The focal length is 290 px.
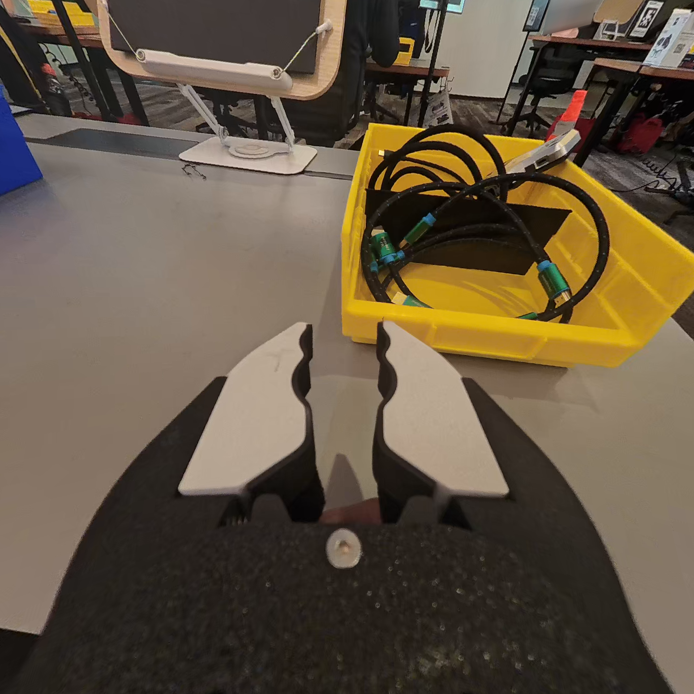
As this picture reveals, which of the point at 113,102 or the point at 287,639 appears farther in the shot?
the point at 113,102

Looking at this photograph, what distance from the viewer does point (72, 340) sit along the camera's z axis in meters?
0.233

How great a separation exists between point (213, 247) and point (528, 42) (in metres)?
6.154

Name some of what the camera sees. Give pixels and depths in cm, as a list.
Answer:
- yellow bin (488, 338): 20.6 cm

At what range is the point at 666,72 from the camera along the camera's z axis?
5.176ft

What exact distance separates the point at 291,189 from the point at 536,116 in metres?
4.812

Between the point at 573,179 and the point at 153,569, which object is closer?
the point at 153,569

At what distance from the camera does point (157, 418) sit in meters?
0.194

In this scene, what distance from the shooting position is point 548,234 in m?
0.295

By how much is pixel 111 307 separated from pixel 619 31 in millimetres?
4967

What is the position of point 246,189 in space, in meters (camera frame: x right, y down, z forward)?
(-0.157, -0.246, 0.455)

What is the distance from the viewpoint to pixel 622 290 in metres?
0.213

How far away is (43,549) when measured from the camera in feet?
0.473

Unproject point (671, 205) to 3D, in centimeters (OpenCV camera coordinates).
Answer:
(264.5, -115.1, 237.4)

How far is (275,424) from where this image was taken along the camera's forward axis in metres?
0.076

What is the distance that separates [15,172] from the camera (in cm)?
39.4

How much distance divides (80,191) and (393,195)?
1.465 feet

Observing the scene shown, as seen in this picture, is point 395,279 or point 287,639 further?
point 395,279
